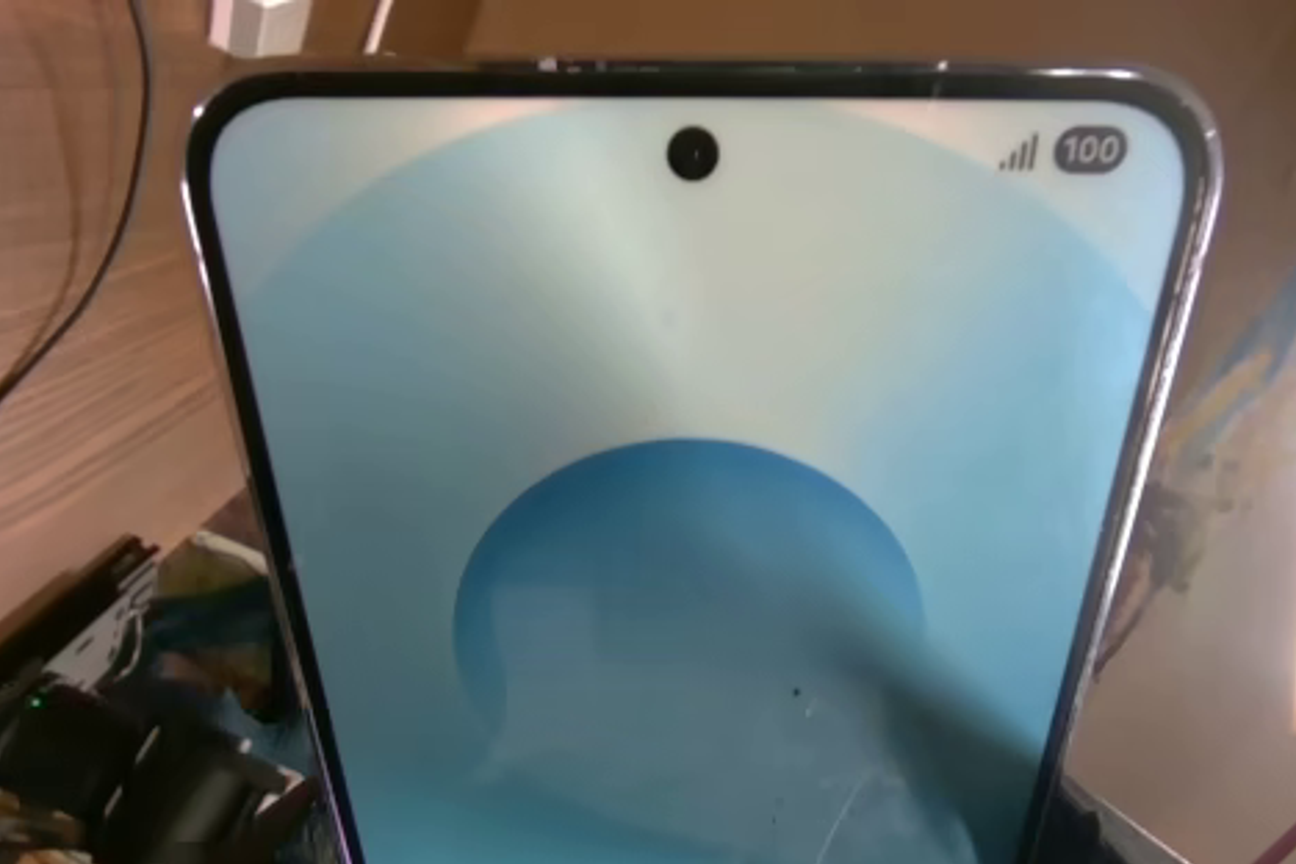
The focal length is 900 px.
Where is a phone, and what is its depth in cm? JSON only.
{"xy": [699, 333], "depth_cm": 6.8}
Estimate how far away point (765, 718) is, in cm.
8.4
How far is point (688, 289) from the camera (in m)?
0.067
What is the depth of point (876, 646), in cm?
8.0
